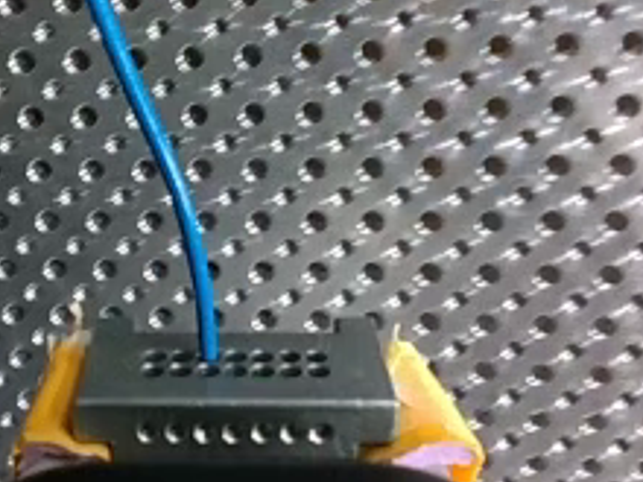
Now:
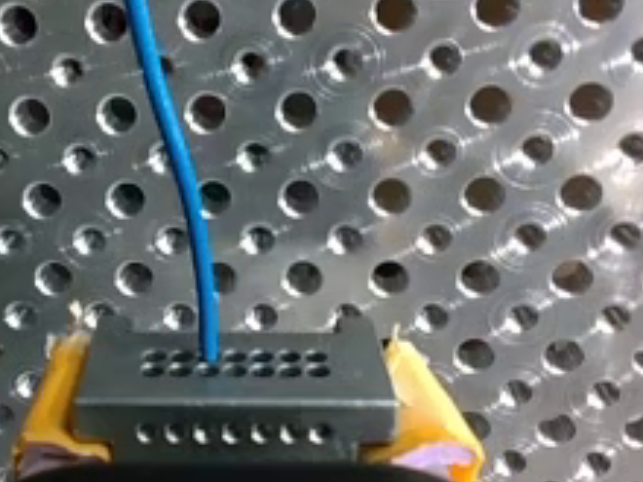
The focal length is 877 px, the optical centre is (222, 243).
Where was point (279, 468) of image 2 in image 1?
on the gripper
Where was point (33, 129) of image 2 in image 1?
hidden
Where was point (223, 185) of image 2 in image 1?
hidden
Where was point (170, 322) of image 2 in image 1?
hidden
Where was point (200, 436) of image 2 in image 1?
moved
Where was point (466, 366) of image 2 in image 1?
out of view
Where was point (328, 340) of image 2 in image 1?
on the gripper
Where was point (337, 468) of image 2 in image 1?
on the gripper
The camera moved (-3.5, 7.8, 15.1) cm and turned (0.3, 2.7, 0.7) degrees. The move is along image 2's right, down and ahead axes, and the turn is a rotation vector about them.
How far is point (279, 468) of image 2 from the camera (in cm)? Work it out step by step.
Same point in image 1: it moves with the camera, so can't triangulate
Depth: about 8.2 cm
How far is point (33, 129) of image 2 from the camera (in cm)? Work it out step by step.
Same point in image 1: hidden, so can't triangulate
Depth: about 20.1 cm
